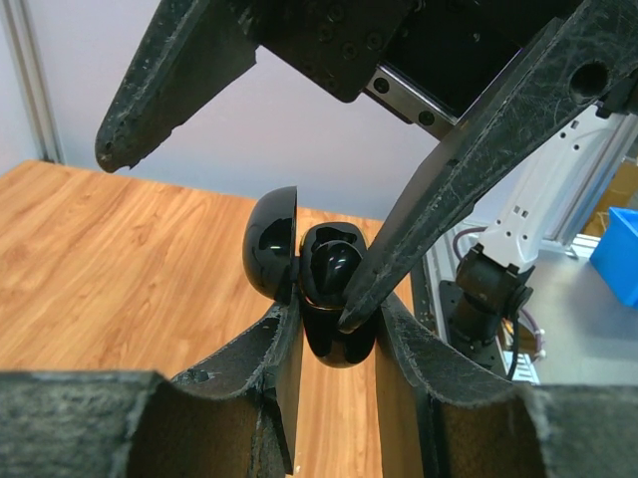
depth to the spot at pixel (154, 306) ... 57.5 cm
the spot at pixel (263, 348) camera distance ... 8.9 cm
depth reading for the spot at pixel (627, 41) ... 9.1 cm
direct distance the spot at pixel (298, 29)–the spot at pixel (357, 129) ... 64.7 cm
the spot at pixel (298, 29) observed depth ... 14.5 cm
